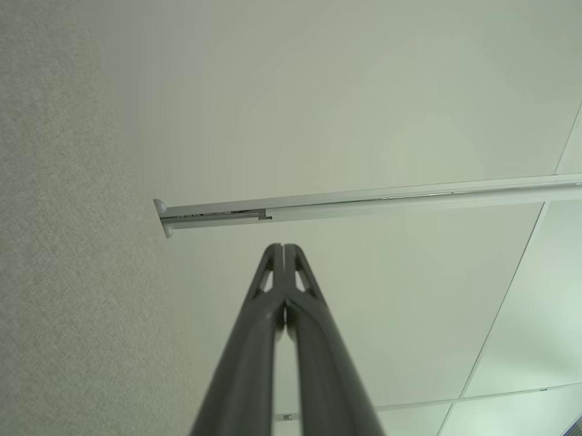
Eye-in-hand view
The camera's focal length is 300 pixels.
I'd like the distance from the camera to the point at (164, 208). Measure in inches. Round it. Roughly 29 inches from the viewpoint.
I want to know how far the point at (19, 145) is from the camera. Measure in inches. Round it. Approximately 7 inches.
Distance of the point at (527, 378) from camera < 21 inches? no
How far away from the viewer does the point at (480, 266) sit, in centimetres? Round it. Estimated at 91 centimetres.
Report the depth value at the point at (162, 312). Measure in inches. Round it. Depth: 14 inches.
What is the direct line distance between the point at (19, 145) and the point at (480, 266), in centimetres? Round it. Best guess: 108 centimetres.
